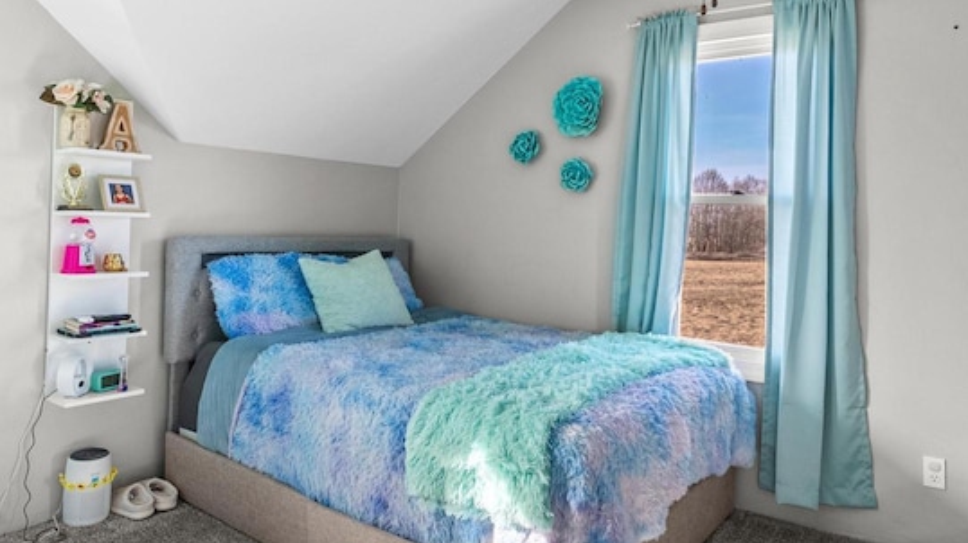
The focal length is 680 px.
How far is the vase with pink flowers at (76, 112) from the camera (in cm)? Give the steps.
Edge pixels: (39, 98), (112, 98)
Real size across the view ~ 28.4 cm
Apparent size = 112 - 39 = 73 px
Distance = focal length * real size / apparent size = 680 * 28.4 / 73 = 264.5 cm
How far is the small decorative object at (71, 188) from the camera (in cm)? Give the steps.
Edge pixels: (72, 162), (72, 209)
Real size across the view ~ 18.4 cm
Apparent size = 209 - 162 = 47 px
Distance = focal length * real size / apparent size = 680 * 18.4 / 47 = 266.2 cm
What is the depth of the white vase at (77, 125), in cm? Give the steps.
Edge pixels: (74, 108), (74, 147)
Real size across the view ~ 15.4 cm
Apparent size = 147 - 108 = 39 px
Distance = focal length * real size / apparent size = 680 * 15.4 / 39 = 268.5 cm
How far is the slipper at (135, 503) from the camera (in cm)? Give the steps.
Edge pixels: (111, 505), (154, 505)
Real size across the view ~ 17.2 cm
Apparent size = 154 - 111 = 43 px
Distance = focal length * real size / apparent size = 680 * 17.2 / 43 = 272.0 cm
